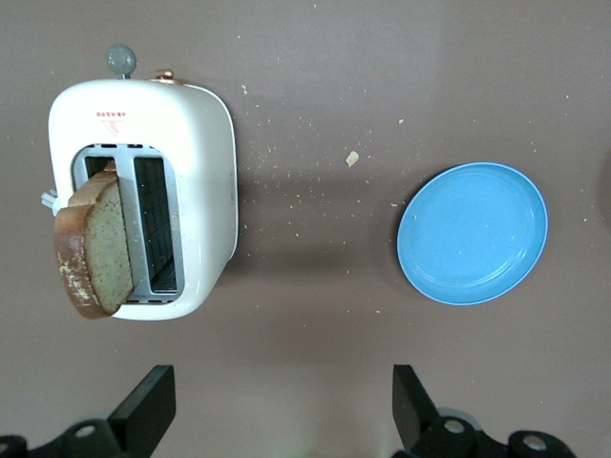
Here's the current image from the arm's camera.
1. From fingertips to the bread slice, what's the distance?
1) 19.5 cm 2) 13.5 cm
1
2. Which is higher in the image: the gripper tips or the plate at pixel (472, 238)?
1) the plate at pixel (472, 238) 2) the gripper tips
1
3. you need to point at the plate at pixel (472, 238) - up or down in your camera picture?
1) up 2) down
1
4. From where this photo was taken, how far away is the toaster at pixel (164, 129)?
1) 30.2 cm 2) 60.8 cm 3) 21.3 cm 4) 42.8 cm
1
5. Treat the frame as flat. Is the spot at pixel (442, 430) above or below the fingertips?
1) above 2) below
2
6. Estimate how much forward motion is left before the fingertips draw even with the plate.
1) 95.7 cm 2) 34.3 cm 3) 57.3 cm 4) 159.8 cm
2
